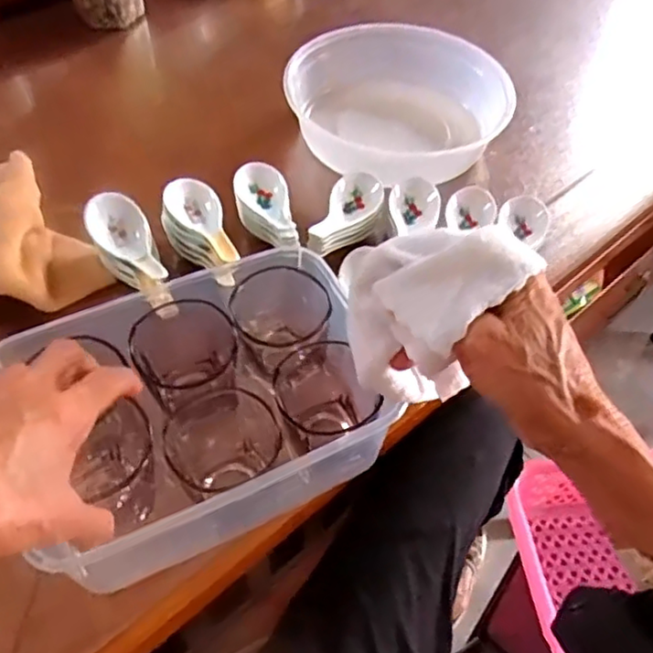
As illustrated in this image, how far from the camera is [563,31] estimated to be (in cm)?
80.8

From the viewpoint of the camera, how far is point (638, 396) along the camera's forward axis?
125.6cm

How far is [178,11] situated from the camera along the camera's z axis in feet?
3.055

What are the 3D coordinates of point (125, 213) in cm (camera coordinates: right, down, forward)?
(-17.5, -9.9, 55.5)

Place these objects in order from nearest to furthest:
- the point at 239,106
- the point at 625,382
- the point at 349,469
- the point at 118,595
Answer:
1. the point at 118,595
2. the point at 349,469
3. the point at 239,106
4. the point at 625,382

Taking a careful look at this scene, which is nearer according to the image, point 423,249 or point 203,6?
point 423,249

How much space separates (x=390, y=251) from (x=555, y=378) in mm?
97

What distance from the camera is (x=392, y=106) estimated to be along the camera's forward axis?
0.735 meters

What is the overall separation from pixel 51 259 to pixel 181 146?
0.260m

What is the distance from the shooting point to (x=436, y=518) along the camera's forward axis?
0.492 metres

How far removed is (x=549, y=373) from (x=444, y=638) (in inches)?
12.52

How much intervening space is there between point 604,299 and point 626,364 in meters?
0.143

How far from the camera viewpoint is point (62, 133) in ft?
2.427

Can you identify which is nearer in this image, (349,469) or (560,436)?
(560,436)

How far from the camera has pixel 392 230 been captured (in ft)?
1.936

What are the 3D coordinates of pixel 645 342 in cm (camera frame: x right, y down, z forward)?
(60.3, 3.0, 120.2)

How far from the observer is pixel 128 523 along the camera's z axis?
42.3cm

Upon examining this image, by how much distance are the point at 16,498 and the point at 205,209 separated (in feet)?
1.176

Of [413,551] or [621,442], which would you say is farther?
[413,551]

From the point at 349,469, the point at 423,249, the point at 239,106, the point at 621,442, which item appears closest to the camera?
the point at 621,442

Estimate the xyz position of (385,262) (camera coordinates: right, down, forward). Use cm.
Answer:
(2.9, -3.1, 31.3)

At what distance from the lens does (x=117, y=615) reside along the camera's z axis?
413 millimetres

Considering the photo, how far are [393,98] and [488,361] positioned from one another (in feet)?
1.760
